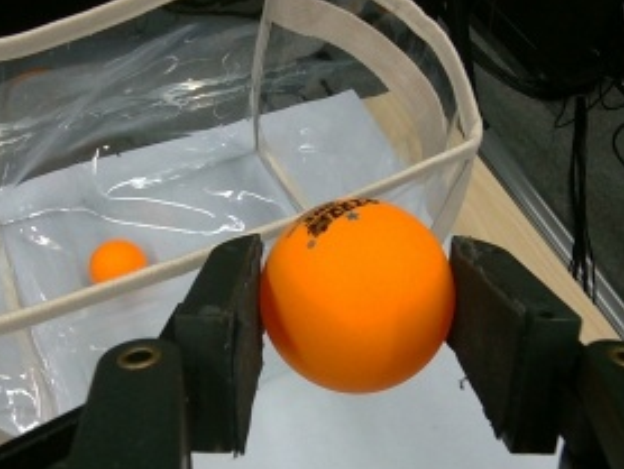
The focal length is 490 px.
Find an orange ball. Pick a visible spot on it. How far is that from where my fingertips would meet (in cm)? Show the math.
Where the fingertips would meet: at (354, 283), depth ≈ 11.2 cm
Orange ball: at (120, 259), depth ≈ 34.8 cm
Forward = object depth - fingertip depth = 34.8 - 11.2 = 23.6 cm
Right of the fingertips ≈ -14.8 cm
Down from the fingertips ≈ 0.0 cm
Distance = √(forward² + right² + down²) = √(23.6² + (-14.8)² + 0.0²) = 27.9 cm
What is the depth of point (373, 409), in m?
0.356
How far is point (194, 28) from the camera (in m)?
0.280
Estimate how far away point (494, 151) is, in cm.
136.0
